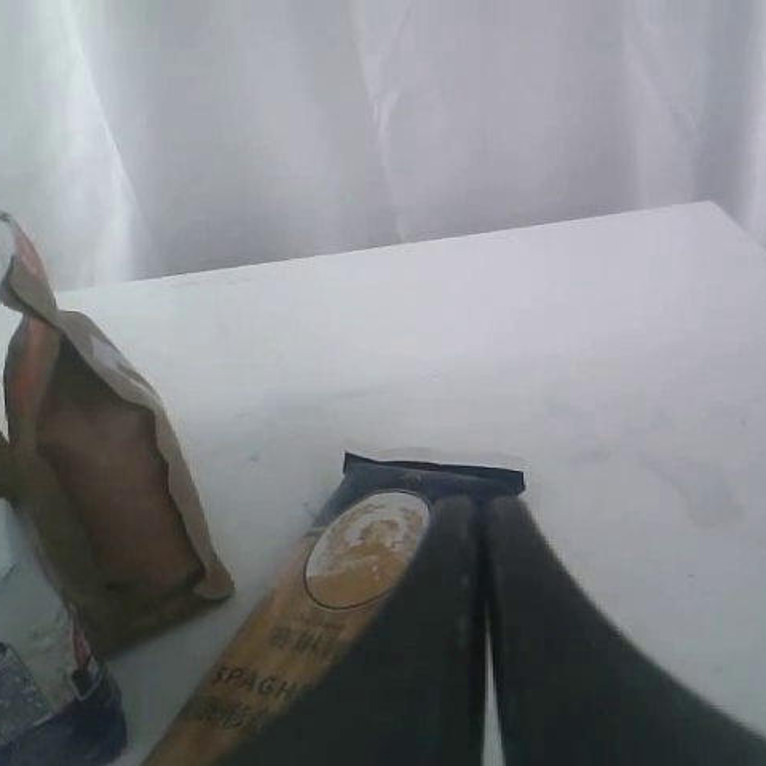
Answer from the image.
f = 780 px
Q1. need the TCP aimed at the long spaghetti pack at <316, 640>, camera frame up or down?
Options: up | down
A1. down

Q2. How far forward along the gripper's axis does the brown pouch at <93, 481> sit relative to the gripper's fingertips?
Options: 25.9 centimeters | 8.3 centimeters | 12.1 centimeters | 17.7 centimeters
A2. 17.7 centimeters

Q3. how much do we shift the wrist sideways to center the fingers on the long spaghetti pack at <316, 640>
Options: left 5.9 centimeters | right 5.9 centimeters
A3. left 5.9 centimeters

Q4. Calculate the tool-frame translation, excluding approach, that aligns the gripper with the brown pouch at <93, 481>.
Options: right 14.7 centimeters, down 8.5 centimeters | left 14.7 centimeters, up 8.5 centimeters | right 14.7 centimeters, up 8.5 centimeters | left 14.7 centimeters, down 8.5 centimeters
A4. left 14.7 centimeters, down 8.5 centimeters

